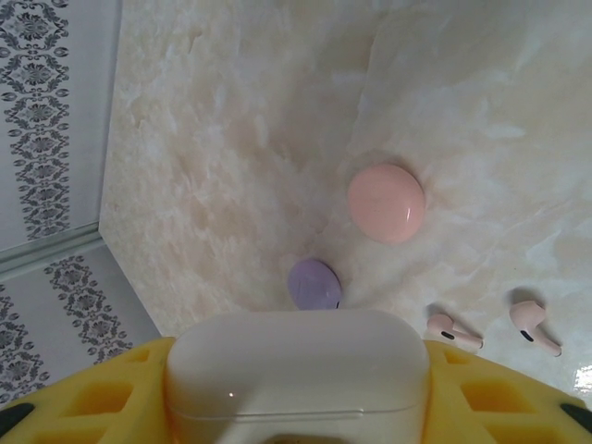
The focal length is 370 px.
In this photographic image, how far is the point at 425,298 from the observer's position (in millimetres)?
238

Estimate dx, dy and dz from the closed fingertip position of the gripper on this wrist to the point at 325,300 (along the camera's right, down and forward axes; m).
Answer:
(0.021, 0.021, 0.185)

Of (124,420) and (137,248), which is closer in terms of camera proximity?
(124,420)

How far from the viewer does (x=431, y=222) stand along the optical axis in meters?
0.216

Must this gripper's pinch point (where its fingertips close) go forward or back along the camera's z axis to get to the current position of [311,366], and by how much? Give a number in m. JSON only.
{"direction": "back", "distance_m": 0.027}

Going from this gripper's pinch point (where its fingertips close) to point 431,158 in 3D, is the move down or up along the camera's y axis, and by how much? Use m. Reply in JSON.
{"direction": "up", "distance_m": 0.073}

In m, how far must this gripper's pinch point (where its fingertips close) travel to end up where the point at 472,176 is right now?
0.148

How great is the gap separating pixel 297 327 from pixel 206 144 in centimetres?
30.6

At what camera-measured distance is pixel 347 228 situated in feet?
0.864

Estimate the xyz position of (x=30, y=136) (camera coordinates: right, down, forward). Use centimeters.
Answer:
(-35.4, -11.9, 47.9)

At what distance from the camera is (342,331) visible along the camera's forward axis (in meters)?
0.071

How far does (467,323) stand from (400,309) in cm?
4.5

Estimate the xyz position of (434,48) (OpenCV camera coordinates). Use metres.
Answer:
(0.070, -0.090, 0.182)

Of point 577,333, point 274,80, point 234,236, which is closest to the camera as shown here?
point 577,333

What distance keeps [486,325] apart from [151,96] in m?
0.378

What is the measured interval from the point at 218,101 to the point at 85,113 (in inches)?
11.64

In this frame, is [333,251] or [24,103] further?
[24,103]

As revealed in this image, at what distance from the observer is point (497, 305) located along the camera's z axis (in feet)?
0.674

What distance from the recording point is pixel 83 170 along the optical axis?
594mm

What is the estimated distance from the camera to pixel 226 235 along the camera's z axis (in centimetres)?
38.1

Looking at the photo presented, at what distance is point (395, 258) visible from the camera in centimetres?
24.3

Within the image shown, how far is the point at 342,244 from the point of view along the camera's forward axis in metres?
0.272

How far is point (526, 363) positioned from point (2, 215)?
70.7cm

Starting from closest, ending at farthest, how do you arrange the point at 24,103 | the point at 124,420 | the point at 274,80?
the point at 124,420 < the point at 274,80 < the point at 24,103

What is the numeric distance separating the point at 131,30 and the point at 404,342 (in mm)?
421

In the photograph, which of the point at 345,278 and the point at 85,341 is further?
the point at 85,341

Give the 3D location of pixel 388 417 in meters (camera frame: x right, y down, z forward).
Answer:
(0.017, 0.035, 0.066)
